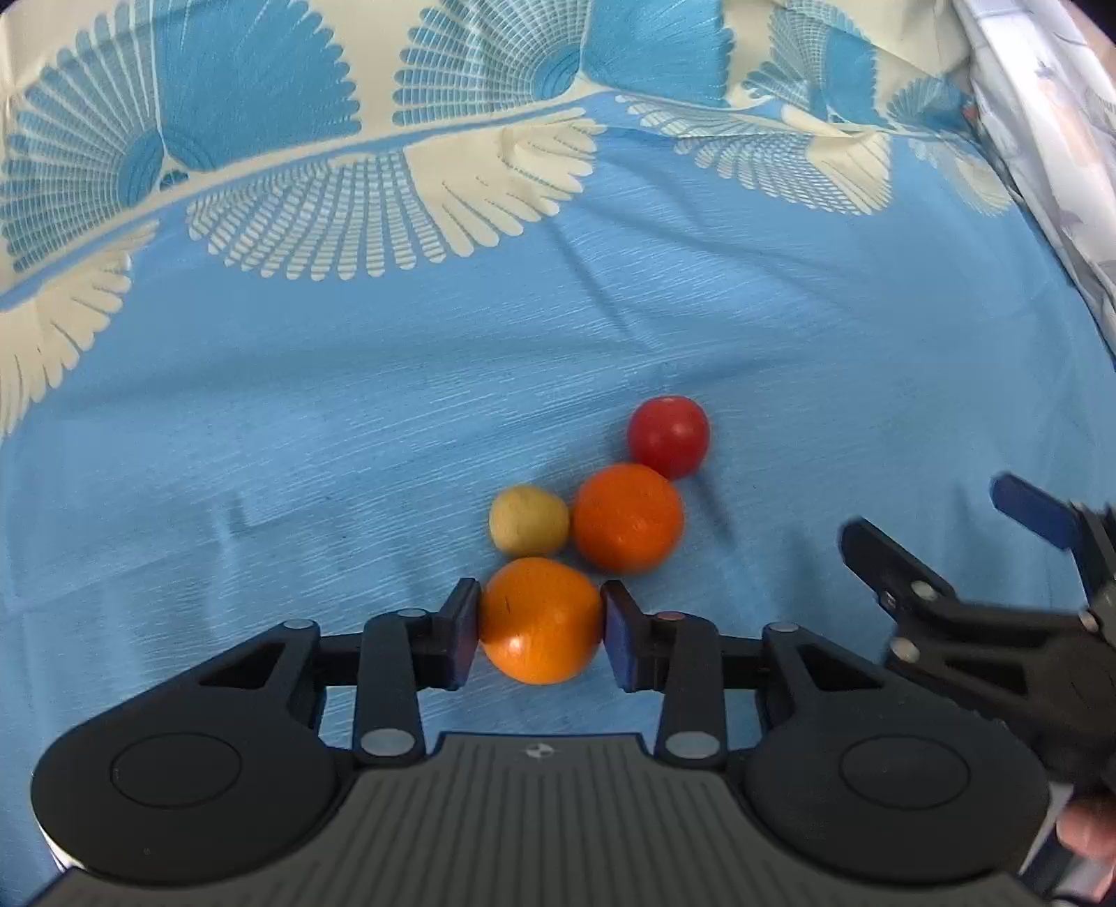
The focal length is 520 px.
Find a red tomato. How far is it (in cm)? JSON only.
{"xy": [669, 435], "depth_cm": 17.0}
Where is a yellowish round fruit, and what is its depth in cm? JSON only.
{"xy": [527, 520], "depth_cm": 16.0}
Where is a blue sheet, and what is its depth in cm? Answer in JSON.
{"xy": [418, 418], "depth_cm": 18.5}
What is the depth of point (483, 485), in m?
0.176
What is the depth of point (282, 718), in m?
0.060
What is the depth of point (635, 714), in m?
0.143
